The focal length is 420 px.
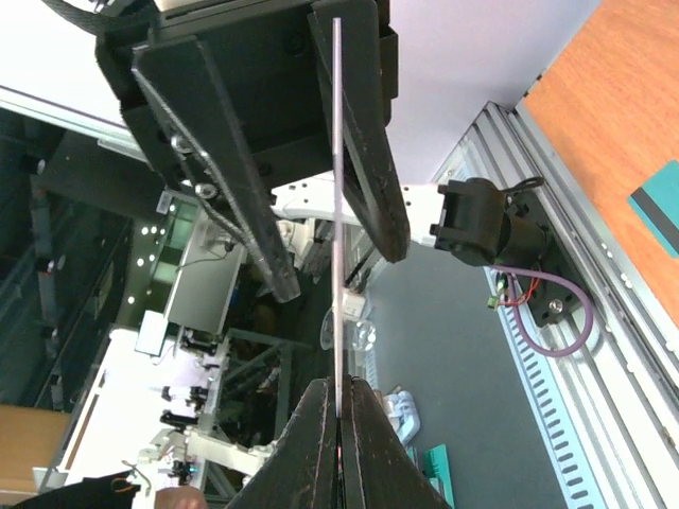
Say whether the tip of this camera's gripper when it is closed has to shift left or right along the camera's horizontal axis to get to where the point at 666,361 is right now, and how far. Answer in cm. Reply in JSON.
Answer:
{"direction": "right", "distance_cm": 28.0}

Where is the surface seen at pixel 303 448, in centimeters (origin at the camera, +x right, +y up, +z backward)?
(-0.5, -3.0, -6.3)

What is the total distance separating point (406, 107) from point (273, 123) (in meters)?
0.610

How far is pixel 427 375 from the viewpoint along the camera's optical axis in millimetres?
658

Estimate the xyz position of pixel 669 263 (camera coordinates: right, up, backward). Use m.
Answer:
(0.297, -0.011, -0.367)

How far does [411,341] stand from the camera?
0.730 metres

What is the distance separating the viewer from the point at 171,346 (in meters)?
3.102

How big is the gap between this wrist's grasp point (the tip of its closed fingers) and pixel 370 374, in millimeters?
765

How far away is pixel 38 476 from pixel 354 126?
11.522 feet

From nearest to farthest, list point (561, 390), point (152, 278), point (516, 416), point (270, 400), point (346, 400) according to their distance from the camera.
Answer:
point (346, 400) → point (561, 390) → point (516, 416) → point (270, 400) → point (152, 278)

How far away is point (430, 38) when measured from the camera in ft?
2.077

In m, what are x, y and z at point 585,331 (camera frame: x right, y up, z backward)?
(0.247, -0.079, -0.411)

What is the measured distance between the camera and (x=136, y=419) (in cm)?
297.3

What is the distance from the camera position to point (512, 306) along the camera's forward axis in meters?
0.520

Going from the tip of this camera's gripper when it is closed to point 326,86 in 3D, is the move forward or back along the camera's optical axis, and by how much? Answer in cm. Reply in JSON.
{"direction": "forward", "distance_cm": 4.7}

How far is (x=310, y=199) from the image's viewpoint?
47.4 cm

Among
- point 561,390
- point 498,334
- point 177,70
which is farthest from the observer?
point 498,334

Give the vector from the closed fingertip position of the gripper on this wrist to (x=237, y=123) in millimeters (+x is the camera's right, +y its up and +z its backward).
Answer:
(-28, 69, -20)

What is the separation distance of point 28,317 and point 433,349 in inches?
171.91

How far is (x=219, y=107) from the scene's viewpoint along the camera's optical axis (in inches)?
4.43

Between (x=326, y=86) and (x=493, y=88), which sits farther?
(x=493, y=88)

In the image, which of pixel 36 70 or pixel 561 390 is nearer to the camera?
pixel 561 390

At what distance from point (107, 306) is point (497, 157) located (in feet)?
14.180

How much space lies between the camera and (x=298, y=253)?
4.956 ft

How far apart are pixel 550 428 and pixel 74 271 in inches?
179.10

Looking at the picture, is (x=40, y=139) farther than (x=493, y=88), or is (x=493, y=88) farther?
(x=40, y=139)

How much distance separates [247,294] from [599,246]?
355.8cm
